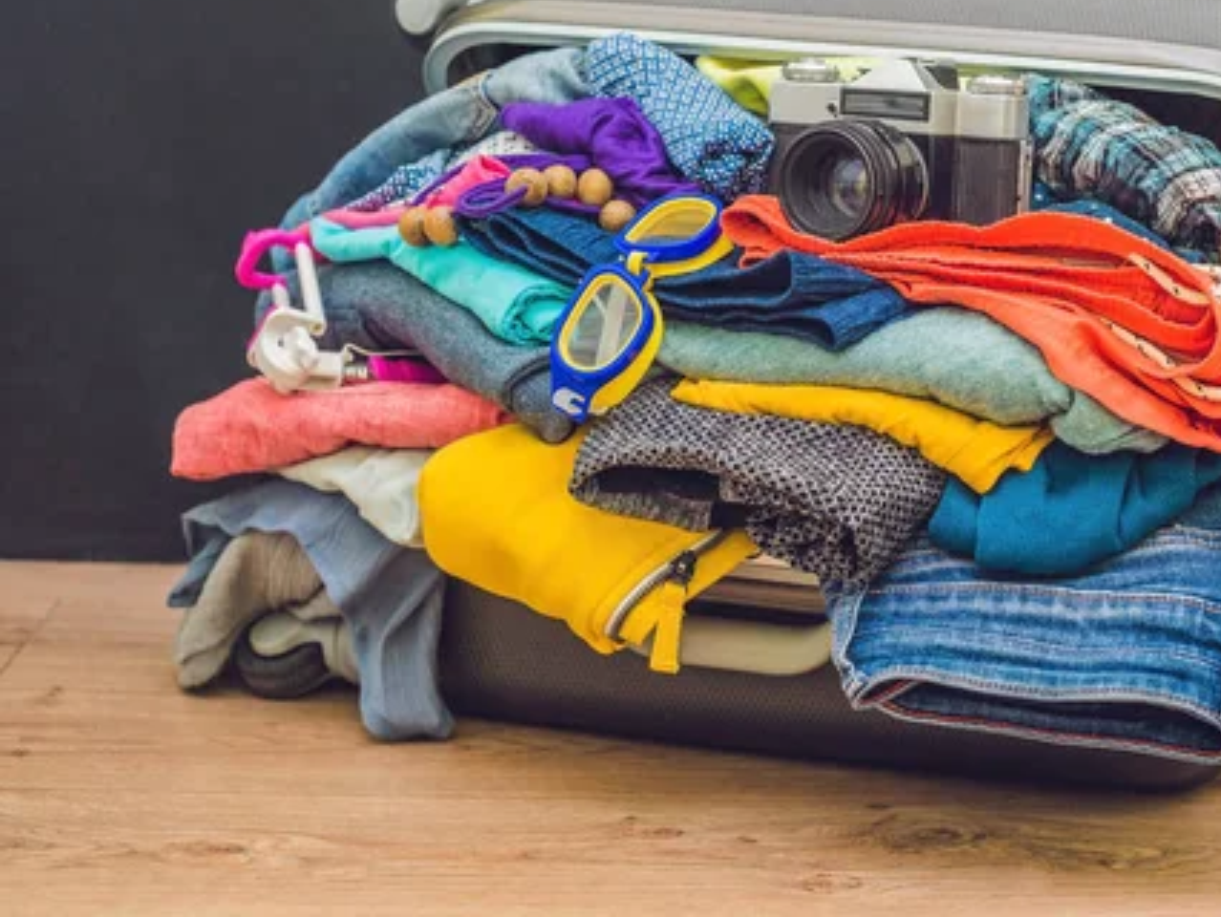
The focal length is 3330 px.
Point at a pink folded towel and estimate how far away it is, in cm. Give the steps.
Position in the image: (319, 425)
Edges: (173, 439), (500, 408)
Apparent size = √((500 − 173)² + (439 − 408)²) = 328 px
Real size ≈ 17.8 cm
Depth = focal length × real size / apparent size = 3330 × 17.8 / 328 = 180.7 cm
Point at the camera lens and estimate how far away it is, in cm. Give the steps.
Position in the image: (849, 179)
Edges: (772, 181), (927, 176)
Apparent size = √((927 − 772)² + (181 − 176)²) = 155 px
Real size ≈ 8.0 cm
Depth = focal length × real size / apparent size = 3330 × 8.0 / 155 = 171.9 cm
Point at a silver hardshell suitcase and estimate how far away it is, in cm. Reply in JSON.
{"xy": [990, 30], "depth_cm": 180.1}
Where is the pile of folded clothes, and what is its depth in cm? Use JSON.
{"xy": [772, 414], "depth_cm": 167.1}
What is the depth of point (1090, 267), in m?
1.67
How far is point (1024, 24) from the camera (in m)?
1.80
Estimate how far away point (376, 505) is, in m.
1.77
